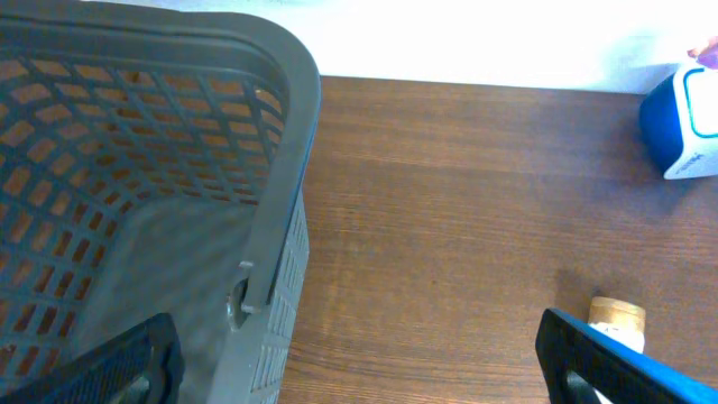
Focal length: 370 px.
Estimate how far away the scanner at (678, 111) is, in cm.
46.6
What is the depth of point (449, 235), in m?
0.459
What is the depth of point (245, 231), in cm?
45.9
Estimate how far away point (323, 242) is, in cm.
46.0
